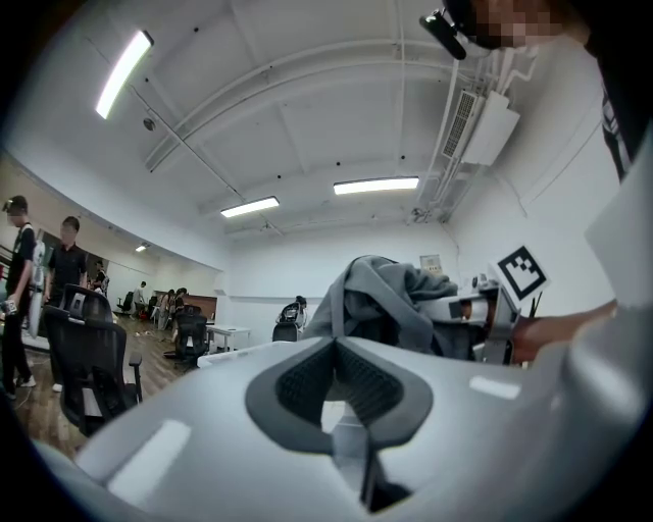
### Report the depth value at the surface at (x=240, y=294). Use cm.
345.8cm

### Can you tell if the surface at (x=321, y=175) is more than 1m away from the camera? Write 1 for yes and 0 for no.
1

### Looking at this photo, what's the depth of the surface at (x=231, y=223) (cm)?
361.8cm

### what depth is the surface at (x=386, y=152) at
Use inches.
77.9in

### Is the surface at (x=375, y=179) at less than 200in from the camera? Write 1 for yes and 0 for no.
1

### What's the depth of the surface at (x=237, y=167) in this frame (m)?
2.167m

